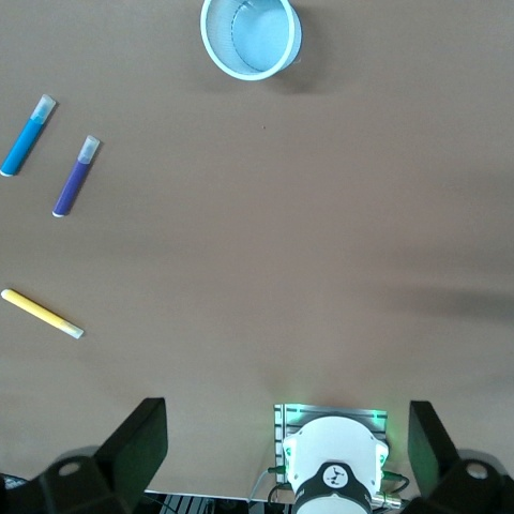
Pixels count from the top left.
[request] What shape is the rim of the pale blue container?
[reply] round
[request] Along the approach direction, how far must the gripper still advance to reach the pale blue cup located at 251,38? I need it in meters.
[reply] 0.346 meters
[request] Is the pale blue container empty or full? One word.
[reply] empty
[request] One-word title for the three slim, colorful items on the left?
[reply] Markers
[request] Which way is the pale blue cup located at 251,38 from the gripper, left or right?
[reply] left
